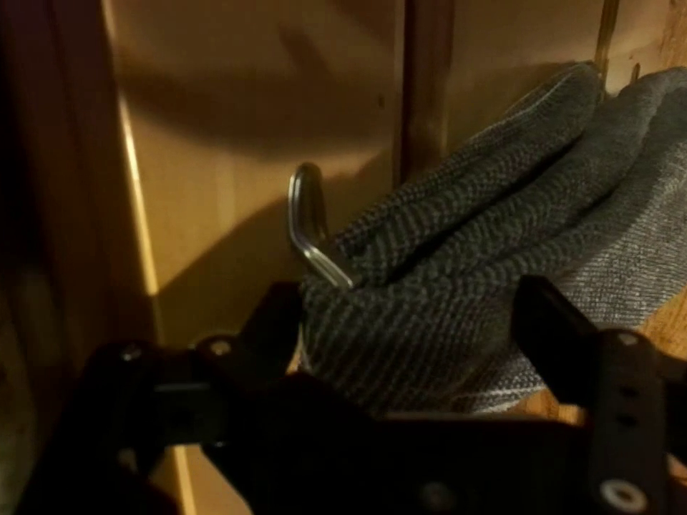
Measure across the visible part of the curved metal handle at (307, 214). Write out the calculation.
True span: about 3.5 cm
Endpoints: (294, 173), (332, 286)
Apparent span = sqrt((332 - 294)^2 + (286 - 173)^2) = 119 px
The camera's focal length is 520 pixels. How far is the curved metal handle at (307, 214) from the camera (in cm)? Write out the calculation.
Depth = focal length * true span / apparent span = 520 * 3.5 / 119 = 15.3 cm
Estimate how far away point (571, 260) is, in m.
0.193
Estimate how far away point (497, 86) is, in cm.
27.2
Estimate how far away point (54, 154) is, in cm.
10.3
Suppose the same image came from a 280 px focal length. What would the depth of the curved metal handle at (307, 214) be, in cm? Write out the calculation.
Depth = focal length * true span / apparent span = 280 * 3.5 / 119 = 8.2 cm
